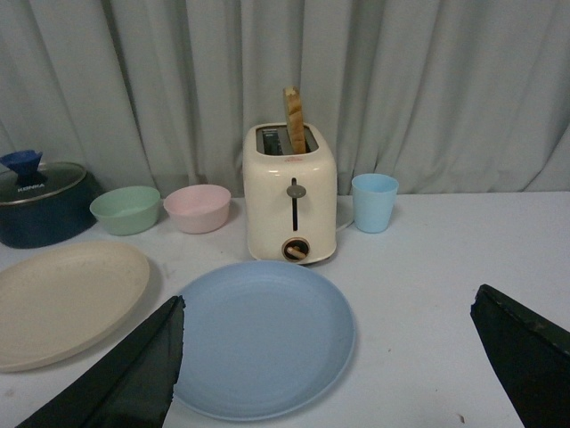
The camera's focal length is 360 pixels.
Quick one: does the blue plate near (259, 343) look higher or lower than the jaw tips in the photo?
lower

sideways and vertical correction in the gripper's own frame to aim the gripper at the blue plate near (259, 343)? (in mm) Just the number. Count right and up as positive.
[-38, -255]

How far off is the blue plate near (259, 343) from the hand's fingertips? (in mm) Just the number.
327

